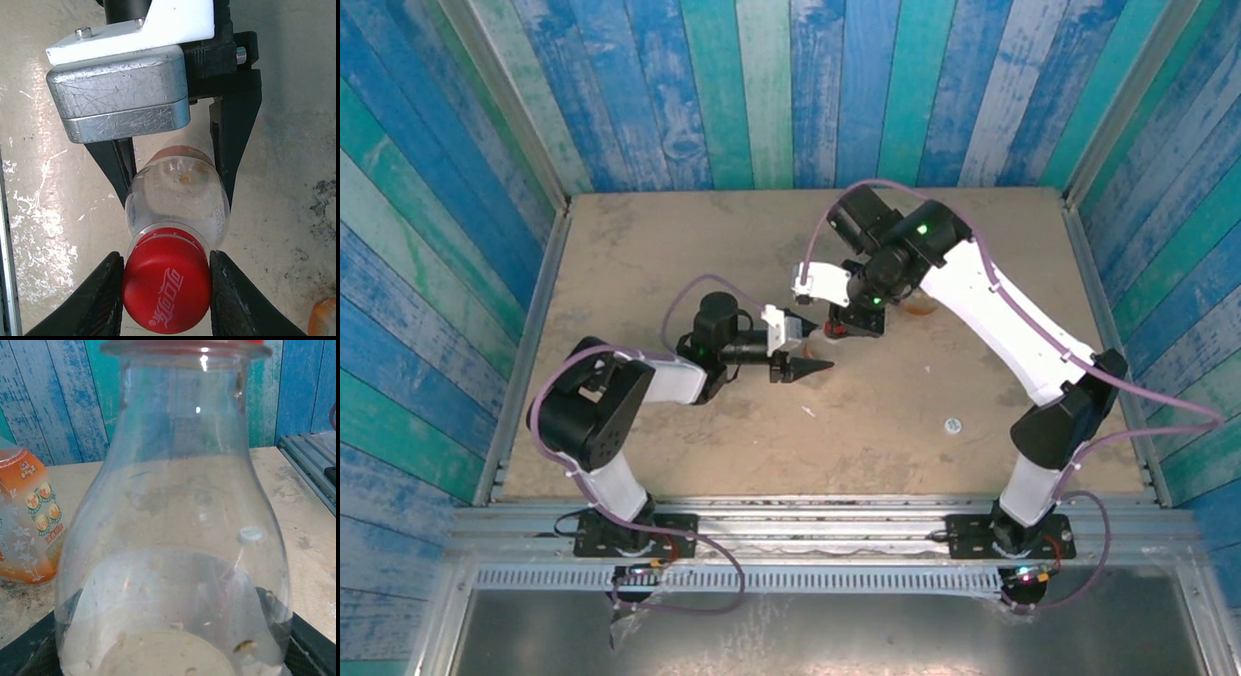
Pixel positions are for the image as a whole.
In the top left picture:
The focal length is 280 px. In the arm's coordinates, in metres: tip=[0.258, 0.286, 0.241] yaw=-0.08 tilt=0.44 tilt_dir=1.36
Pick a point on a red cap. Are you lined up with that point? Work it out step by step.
Red cap: pixel (166, 290)
Spot straight below the gripper: (164, 259)
Error right in the picture ~ 0.001 m
Error up in the picture ~ -0.007 m
Picture right, in the arm's axes = (cos(yaw), sin(yaw)) = (cos(-0.08), sin(-0.08)) = (0.997, -0.080)
Picture up, in the arm's axes = (-sin(yaw), cos(yaw)) = (0.080, 0.997)
Move = error right * picture right + error up * picture up = 0.001 * (0.997, -0.080) + (-0.007) * (0.080, 0.997) = (0.000, -0.007) m
Target = tip + move = (0.258, 0.286) + (0.000, -0.007) = (0.258, 0.279) m
Distance to move = sqrt(0.000**2 + (-0.007)**2) = 0.007 m
Lined up (within 0.02 m)? 0.007 < 0.02, so yes
